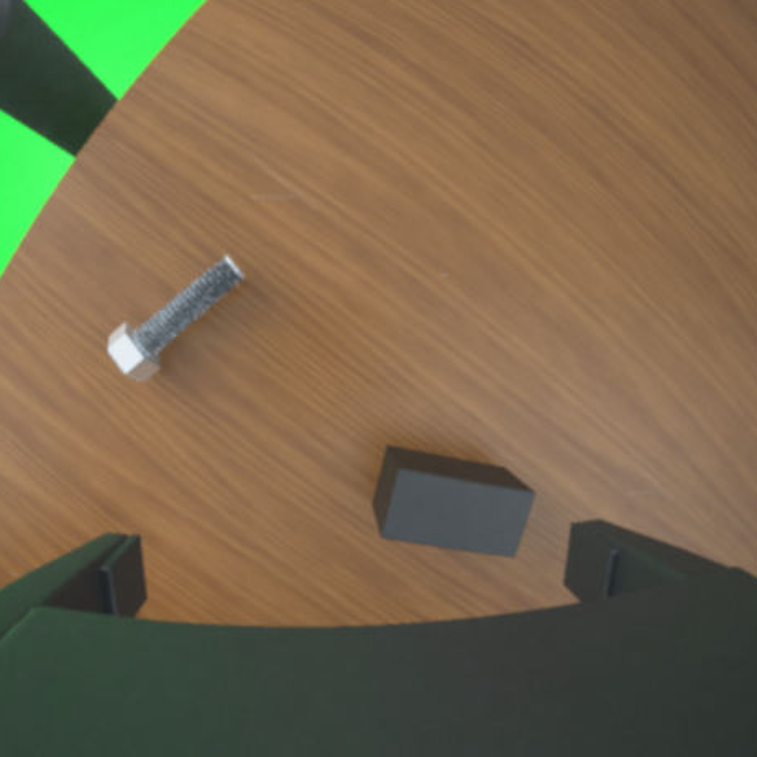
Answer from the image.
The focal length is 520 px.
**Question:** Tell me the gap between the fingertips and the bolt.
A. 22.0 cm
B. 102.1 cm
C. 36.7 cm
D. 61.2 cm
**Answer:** A.

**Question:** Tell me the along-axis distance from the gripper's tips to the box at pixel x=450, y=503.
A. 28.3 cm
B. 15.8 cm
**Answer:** B.

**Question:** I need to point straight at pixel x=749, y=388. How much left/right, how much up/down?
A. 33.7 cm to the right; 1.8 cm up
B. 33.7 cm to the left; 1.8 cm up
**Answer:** A.

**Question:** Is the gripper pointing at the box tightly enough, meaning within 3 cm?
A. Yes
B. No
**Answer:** B.

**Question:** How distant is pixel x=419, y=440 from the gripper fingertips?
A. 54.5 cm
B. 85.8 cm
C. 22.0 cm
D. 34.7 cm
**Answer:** C.

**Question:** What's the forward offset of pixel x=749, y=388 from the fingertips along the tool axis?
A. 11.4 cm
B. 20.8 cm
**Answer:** B.

